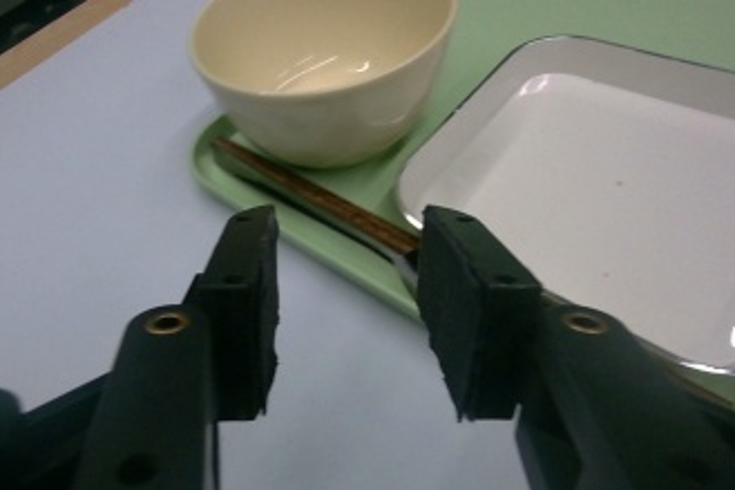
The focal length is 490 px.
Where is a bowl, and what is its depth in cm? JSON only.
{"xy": [327, 68], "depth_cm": 28.2}
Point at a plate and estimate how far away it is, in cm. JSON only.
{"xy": [617, 191], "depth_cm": 21.7}
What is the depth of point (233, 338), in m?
0.083
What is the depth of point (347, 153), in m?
0.226
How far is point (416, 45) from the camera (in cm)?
25.1
